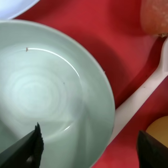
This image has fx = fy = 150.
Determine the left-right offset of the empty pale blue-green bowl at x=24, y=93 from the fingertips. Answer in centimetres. left 5.8
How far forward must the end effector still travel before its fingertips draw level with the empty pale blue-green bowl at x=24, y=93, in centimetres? 4.9
